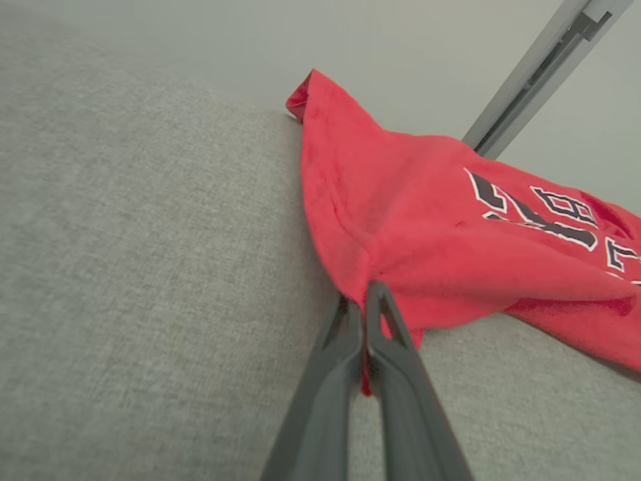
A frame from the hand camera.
Along the camera's viewing axis, point (63, 149) is 16.1 cm out.
Between point (150, 63) and point (610, 304), the nearer to the camera turns out to be point (610, 304).
As the crow flies, point (566, 385) to point (307, 4) is 50.8 cm.
The camera's distance to point (513, 20) comes out to 44.1 cm.
Point (513, 20) lies at a distance from point (63, 149) of about 50.8 cm.
Point (55, 184) has a depth from the camera of 14.7 cm.
